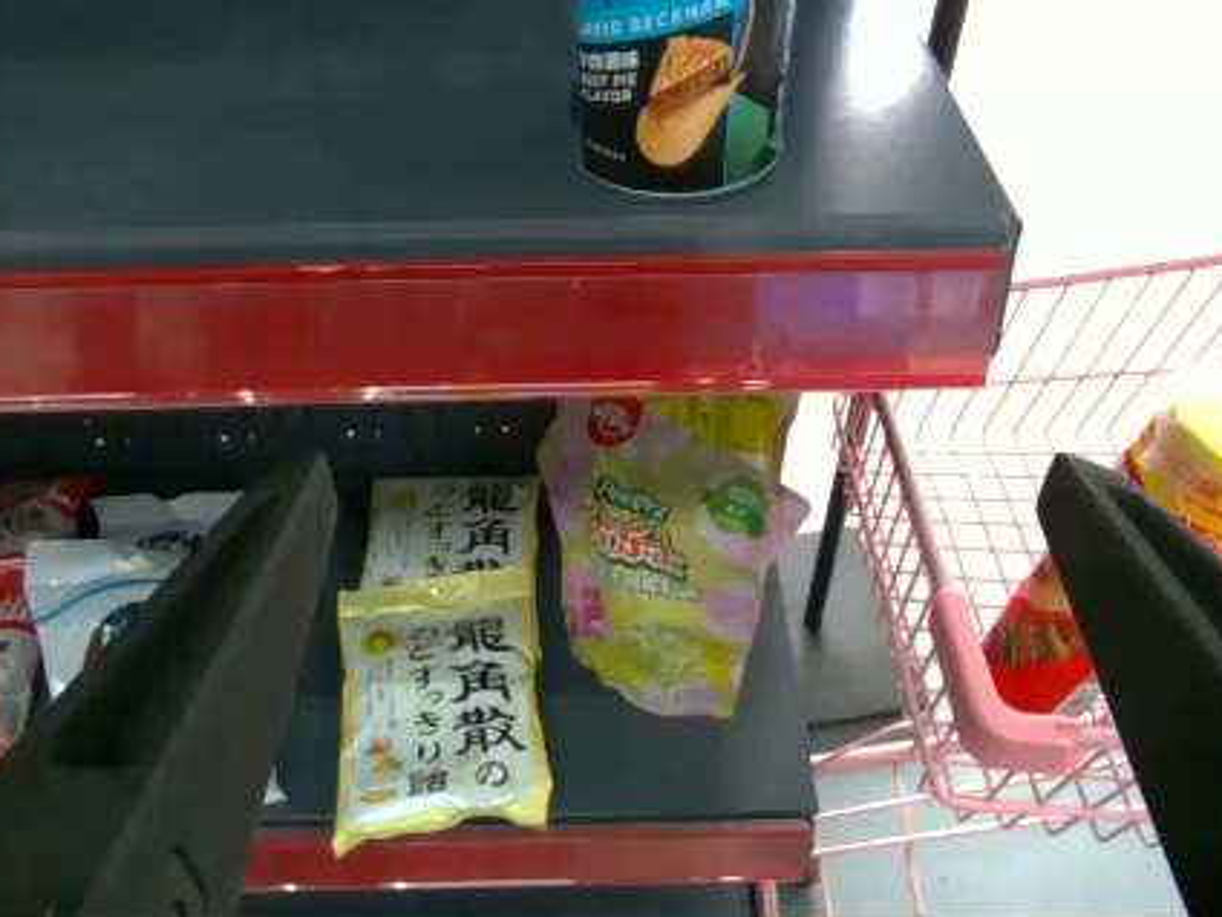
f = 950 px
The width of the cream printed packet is 12cm.
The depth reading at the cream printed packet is 61cm.
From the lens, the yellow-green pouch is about 54cm away.
